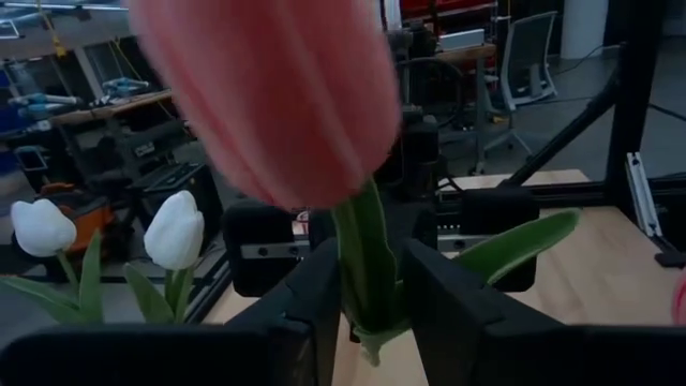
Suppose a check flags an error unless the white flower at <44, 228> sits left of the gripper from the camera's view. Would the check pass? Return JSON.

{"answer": "yes"}

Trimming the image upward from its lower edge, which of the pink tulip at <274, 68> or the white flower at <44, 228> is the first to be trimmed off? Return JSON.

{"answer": "the white flower"}

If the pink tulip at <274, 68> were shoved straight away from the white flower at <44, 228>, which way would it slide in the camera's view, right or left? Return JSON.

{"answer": "right"}

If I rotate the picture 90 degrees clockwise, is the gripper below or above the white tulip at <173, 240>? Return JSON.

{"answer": "below"}

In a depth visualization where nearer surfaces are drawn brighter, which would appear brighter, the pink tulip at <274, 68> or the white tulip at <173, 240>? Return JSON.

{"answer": "the pink tulip"}

